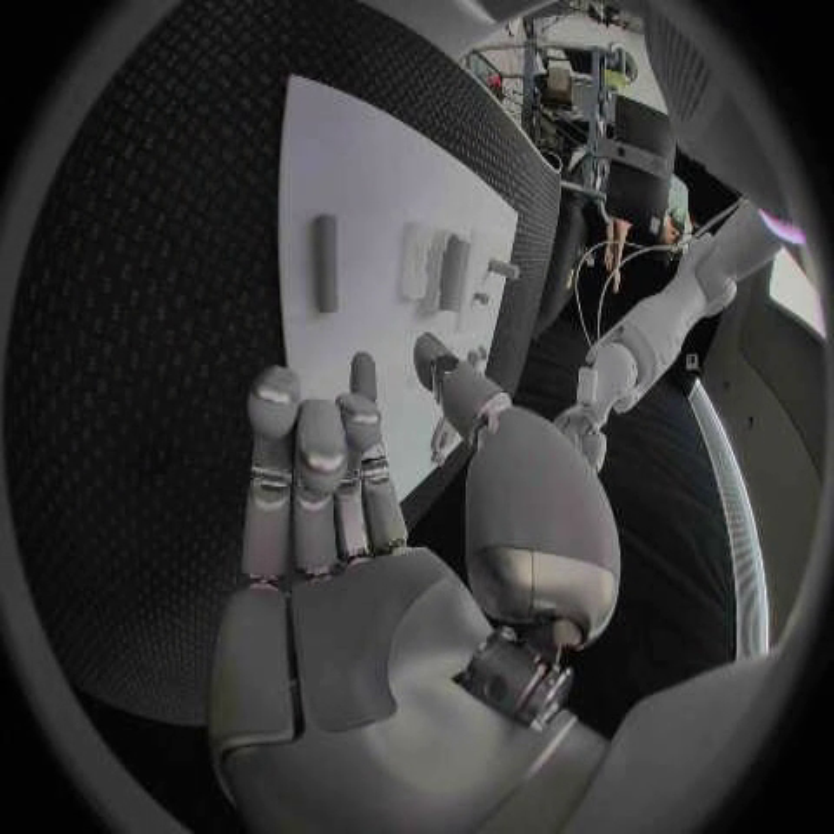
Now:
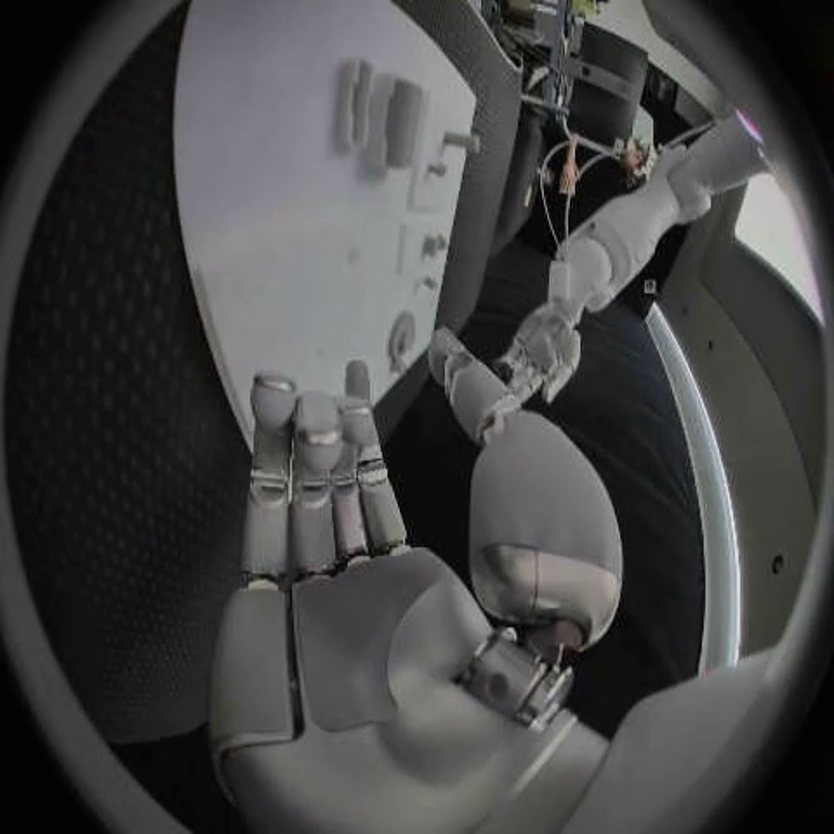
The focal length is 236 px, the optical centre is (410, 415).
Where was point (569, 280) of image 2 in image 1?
[595, 385]
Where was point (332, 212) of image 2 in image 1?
[395, 350]
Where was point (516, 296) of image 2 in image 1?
[558, 377]
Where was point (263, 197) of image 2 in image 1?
[346, 346]
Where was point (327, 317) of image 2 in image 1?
[385, 426]
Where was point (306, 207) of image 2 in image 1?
[376, 350]
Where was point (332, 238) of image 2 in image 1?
[394, 369]
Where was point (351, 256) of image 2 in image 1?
[407, 379]
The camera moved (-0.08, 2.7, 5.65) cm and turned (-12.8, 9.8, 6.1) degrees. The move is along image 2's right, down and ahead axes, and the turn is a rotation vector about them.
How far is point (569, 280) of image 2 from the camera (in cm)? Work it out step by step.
In image 1: (595, 385)
Lens distortion: too large to triangulate
Depth ~ 29.5 cm
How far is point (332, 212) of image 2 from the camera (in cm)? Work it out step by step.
In image 1: (395, 350)
Lens distortion: too large to triangulate
Depth ~ 14.6 cm
